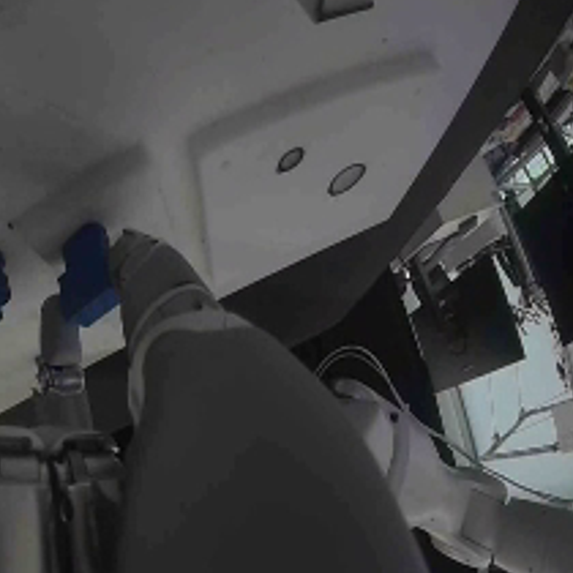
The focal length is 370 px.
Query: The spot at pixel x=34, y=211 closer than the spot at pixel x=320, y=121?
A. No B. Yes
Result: B. Yes
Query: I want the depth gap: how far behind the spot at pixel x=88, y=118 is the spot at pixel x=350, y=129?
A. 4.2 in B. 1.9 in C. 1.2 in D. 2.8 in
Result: D. 2.8 in
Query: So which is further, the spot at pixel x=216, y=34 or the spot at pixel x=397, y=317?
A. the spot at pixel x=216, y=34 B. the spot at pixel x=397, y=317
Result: B. the spot at pixel x=397, y=317
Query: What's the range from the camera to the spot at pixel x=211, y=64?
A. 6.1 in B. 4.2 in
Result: B. 4.2 in
